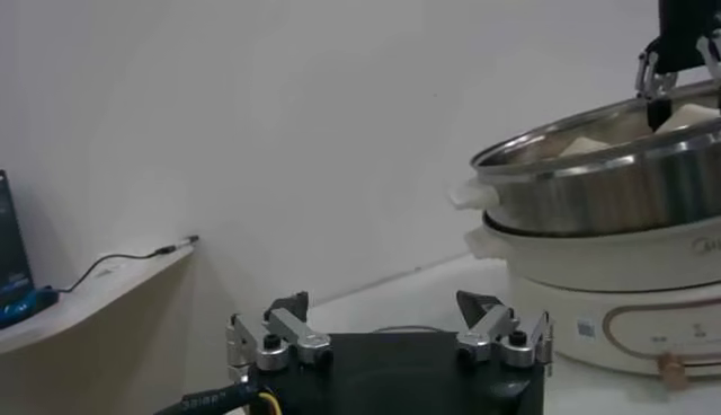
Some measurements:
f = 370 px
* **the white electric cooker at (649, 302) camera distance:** 29cm
